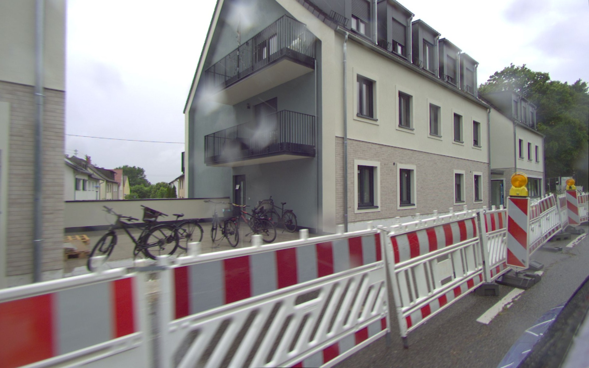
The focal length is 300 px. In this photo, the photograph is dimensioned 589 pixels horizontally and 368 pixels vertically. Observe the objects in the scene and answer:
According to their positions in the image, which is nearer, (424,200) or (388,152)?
(388,152)

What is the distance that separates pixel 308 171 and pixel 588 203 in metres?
10.2

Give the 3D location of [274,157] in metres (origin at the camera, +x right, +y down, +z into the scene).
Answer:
(-0.55, -0.78, 10.47)

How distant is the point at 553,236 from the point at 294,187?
7353 millimetres

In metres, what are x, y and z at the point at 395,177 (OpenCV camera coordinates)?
(3.79, -0.09, 11.04)

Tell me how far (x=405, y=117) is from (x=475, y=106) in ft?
22.4

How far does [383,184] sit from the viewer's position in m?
10.5

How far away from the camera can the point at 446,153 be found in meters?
13.8

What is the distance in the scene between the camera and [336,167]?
9.02 metres

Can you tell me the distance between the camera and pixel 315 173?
10.2 m

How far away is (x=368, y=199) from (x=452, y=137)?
6.61 metres

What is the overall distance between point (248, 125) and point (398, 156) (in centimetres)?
641

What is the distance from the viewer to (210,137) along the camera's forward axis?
43.7 feet

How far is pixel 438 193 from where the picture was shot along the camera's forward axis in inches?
519

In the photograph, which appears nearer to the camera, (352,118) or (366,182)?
(352,118)

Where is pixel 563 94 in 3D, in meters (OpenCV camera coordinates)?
(30.63, -9.30, 34.14)

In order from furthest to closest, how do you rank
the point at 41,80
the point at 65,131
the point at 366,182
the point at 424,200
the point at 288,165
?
the point at 424,200 → the point at 288,165 → the point at 366,182 → the point at 65,131 → the point at 41,80

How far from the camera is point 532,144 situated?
2440 cm

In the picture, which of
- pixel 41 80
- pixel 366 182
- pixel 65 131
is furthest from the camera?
pixel 366 182

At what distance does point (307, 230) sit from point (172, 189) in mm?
38415

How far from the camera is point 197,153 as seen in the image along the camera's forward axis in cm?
1768

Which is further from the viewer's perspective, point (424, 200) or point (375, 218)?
point (424, 200)

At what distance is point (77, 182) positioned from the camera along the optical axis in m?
34.2
